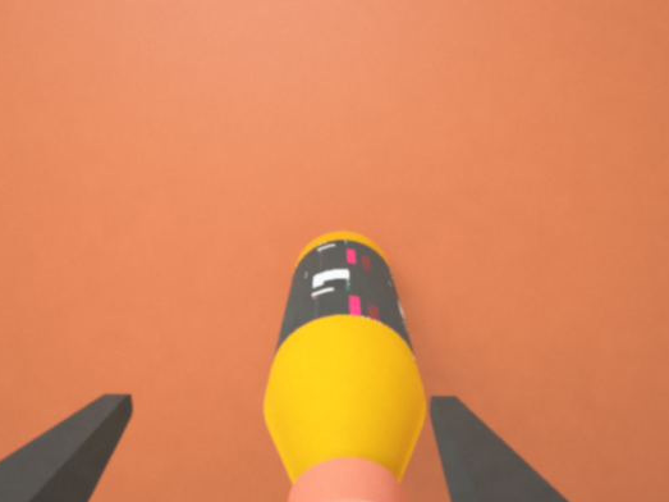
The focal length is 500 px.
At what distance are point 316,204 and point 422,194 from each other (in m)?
0.06

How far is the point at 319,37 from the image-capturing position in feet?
0.78

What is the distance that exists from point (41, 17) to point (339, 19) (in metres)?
0.14

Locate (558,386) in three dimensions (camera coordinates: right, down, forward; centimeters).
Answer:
(13.5, 8.1, 29.7)

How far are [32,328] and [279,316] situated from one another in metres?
0.14

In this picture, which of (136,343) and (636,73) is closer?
(636,73)

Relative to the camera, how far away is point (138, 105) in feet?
0.81

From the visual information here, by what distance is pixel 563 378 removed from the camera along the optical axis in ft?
0.97

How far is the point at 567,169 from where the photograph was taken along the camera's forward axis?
0.842 ft

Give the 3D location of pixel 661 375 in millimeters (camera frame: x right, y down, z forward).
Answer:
(195, 74, 295)

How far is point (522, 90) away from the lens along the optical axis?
0.802ft

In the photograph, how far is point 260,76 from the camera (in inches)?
9.59

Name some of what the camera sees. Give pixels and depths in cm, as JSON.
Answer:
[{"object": "bottle", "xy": [344, 410], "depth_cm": 13.6}]

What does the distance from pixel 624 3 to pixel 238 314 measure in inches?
9.66

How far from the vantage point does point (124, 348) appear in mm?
291

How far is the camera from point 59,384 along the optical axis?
29.9 centimetres
